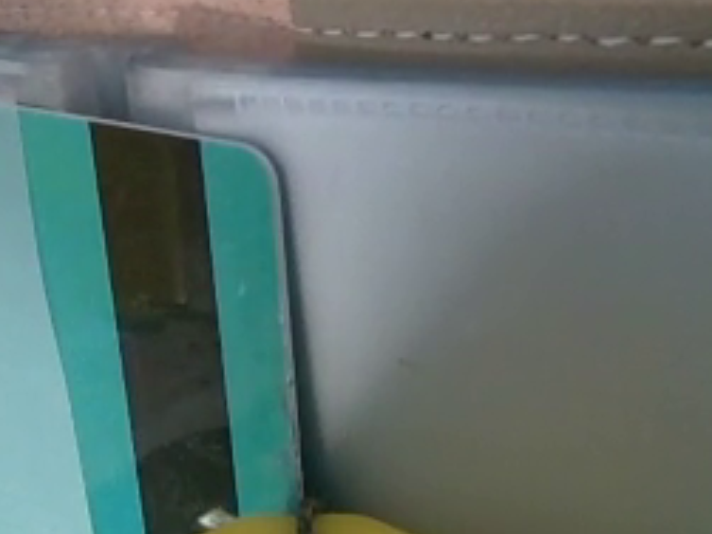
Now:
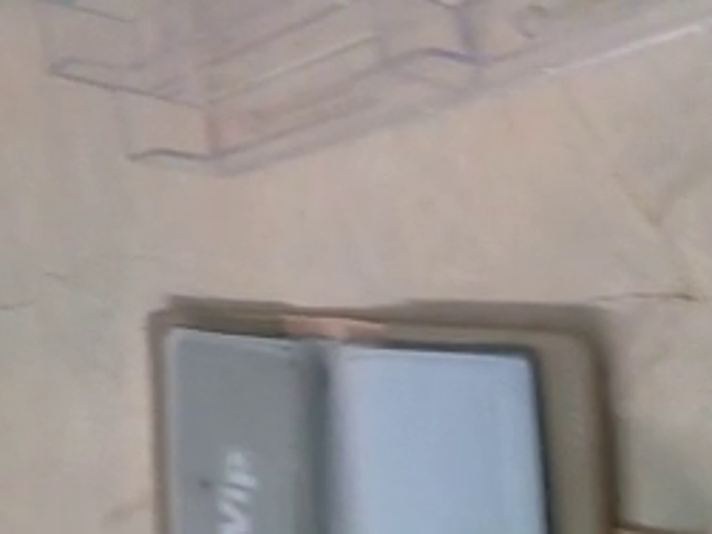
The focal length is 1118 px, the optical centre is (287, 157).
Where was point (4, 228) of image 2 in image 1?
out of view
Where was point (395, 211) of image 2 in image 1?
out of view
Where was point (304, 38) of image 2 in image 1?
out of view
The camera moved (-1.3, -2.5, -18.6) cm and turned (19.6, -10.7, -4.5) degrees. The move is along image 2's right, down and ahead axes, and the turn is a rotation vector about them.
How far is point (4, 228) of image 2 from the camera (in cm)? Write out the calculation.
In image 1: out of view, so can't triangulate
Depth ≈ 43.1 cm
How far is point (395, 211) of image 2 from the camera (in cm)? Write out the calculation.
In image 1: out of view, so can't triangulate
Depth ≈ 27.9 cm
